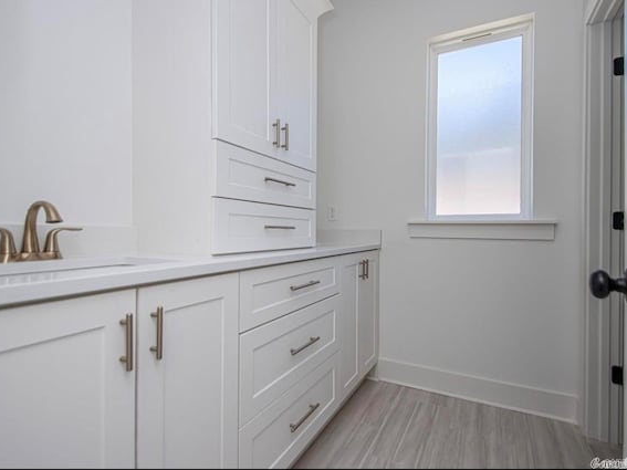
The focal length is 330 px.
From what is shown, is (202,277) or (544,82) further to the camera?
(544,82)

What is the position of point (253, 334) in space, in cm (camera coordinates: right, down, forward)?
(-13, 22, 71)

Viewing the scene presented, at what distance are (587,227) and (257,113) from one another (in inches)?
47.6

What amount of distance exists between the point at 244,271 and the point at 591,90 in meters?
1.34

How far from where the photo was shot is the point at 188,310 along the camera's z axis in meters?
0.57

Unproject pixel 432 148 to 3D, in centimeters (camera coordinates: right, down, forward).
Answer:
(30, -22, 84)

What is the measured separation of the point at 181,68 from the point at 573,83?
1.45 meters

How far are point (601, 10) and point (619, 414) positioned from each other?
1.37 metres

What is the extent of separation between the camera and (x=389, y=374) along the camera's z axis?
1.72 meters

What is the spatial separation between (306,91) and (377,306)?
44.0 inches

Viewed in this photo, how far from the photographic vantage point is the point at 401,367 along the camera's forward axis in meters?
1.69

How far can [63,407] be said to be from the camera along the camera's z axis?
36 centimetres

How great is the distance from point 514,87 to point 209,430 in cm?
61

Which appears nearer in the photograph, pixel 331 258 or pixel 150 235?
pixel 150 235

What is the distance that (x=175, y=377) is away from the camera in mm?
494

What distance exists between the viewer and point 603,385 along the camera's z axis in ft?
3.99

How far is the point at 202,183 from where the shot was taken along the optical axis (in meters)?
0.90

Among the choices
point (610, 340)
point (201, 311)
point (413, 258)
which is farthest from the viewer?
point (413, 258)

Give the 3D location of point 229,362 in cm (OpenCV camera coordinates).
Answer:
(-16, 25, 64)

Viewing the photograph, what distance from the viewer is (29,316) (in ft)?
1.26

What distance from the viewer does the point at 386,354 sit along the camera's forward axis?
176cm

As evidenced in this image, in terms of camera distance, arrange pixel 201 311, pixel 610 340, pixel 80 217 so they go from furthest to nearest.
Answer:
1. pixel 610 340
2. pixel 80 217
3. pixel 201 311
